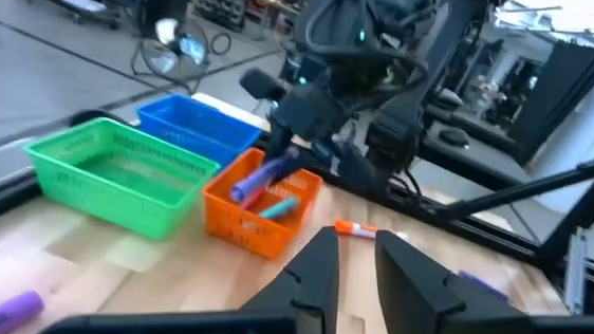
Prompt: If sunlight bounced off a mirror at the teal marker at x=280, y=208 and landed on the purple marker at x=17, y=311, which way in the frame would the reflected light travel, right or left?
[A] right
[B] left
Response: B

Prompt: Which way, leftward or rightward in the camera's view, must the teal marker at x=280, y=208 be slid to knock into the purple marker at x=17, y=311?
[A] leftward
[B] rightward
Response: A

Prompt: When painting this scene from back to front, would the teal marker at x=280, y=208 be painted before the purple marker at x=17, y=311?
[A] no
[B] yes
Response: B

